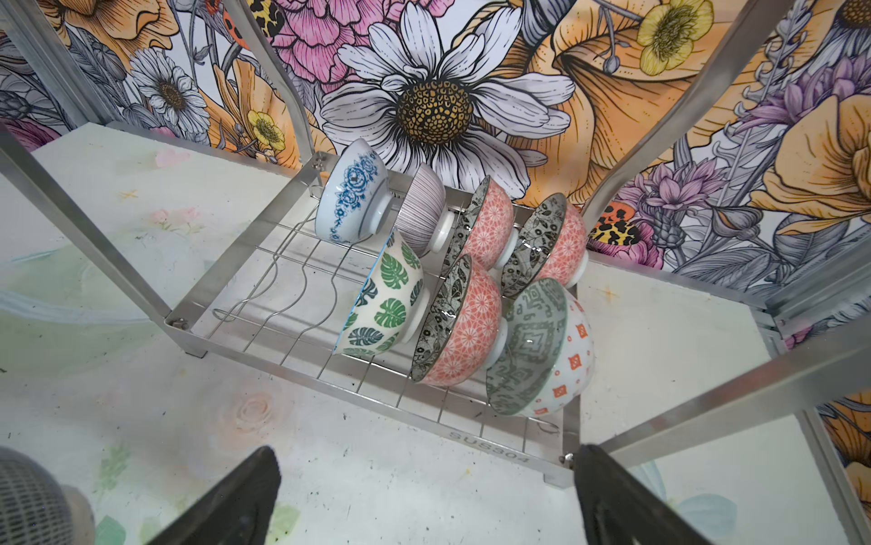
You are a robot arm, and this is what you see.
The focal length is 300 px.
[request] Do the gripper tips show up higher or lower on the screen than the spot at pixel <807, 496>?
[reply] higher
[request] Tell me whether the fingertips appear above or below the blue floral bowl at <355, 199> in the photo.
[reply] below
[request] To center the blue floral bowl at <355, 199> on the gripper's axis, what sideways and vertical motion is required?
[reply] left by 0.070 m and up by 0.022 m
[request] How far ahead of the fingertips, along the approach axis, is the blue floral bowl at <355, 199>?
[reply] 0.259 m
